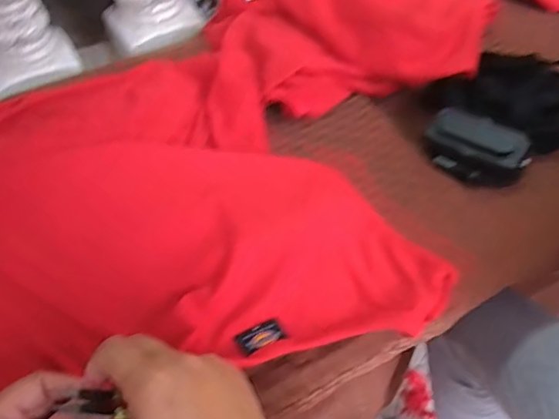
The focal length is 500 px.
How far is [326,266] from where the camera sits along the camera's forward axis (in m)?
0.455

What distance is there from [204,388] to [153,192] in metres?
0.305

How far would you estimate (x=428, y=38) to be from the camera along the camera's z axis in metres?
0.597

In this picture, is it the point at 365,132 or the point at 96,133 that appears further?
the point at 365,132

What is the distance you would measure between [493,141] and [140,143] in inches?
14.41

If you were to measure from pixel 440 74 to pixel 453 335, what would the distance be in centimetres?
32.3

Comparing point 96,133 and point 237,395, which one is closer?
point 237,395

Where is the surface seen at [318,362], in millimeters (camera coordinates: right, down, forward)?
(33, 129, 417)

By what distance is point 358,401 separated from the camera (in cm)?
66.7

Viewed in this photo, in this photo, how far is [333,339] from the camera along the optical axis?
417 mm

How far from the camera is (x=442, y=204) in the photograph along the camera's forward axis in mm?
519

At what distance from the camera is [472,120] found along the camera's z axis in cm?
52.5

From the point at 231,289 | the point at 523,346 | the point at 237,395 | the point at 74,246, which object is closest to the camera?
the point at 237,395

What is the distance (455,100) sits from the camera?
614mm

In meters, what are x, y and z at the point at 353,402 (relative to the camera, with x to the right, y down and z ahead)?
(0.098, 0.255, 0.655)

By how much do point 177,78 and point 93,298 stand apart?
26.9 centimetres

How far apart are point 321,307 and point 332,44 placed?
346 mm

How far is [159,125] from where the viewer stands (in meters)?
0.537

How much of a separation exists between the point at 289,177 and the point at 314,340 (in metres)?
0.179

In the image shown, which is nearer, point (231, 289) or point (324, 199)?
point (231, 289)

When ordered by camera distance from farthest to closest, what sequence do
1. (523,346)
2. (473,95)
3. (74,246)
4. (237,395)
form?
(473,95) > (523,346) > (74,246) > (237,395)

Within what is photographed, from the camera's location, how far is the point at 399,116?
0.604 meters

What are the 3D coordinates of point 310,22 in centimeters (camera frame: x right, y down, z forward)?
(4.0, -24.0, 63.7)
